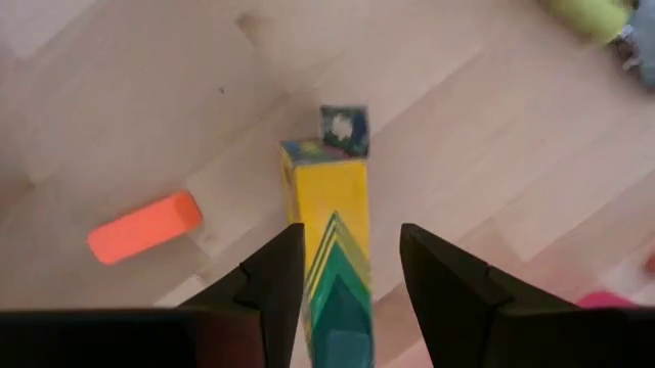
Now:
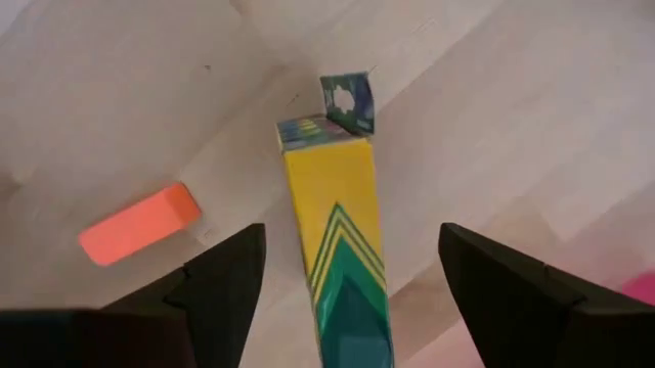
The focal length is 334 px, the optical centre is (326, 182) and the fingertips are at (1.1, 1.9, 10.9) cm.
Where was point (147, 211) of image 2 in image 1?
[154, 214]
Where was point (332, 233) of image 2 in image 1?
[328, 238]
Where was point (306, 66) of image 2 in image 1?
[309, 96]
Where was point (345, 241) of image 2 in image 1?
[339, 245]
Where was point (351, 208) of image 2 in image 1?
[347, 217]
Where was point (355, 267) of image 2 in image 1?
[346, 268]
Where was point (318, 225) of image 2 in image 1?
[318, 230]
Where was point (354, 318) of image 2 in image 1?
[342, 313]
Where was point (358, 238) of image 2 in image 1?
[350, 243]
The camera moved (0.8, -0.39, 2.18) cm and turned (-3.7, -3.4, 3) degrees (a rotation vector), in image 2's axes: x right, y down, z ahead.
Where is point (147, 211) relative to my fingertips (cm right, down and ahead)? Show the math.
Match in image 1: (154, 214)
Lens distortion: small
With the camera's turn undone = (154, 214) rotated by (3.7, 3.4, -3) degrees = (180, 200)
Disparity in x = 180 - 147 = 33 px
Pixels from centre = 180 - 326 = -146 px
Depth = (focal length * move right - pixels from centre * move ahead) / disparity = (334 * 0.8 - (-146) * 2.18) / 33 = (267.2 - (-318.28)) / 33 = 585.48 / 33 = 17.7 cm
Right of the camera = (x - centre x) * depth / focal length = (147 - 326) * 17.7 / 334 = -9.5 cm
Down from the camera = (y - centre y) * depth / focal length = (211 - 182) * 17.7 / 334 = 1.5 cm
From the fingertips = (right, down, depth) - fingertips = (-9.5, 1.5, 17.7) - (1.1, 1.9, 10.9) = (-10.6, -0.4, 6.8) cm
Between the fingers? no
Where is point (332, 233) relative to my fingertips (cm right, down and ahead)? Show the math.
Match in image 1: (328, 238)
Lens distortion: small
With the camera's turn undone = (328, 238) rotated by (3.7, 3.4, -3) degrees = (350, 215)
Disparity in x = 350 - 332 = 18 px
Pixels from centre = 350 - 326 = 24 px
Depth = (focal length * move right - pixels from centre * move ahead) / disparity = (334 * 0.8 - 24 * 2.18) / 18 = (267.2 - 52.32) / 18 = 214.88 / 18 = 11.9 cm
Right of the camera = (x - centre x) * depth / focal length = (332 - 326) * 11.9 / 334 = 0.2 cm
Down from the camera = (y - centre y) * depth / focal length = (233 - 182) * 11.9 / 334 = 1.8 cm
From the fingertips = (right, down, depth) - fingertips = (0.2, 1.8, 11.9) - (1.1, 1.9, 10.9) = (-0.9, -0.1, 1.0) cm
Between the fingers? maybe
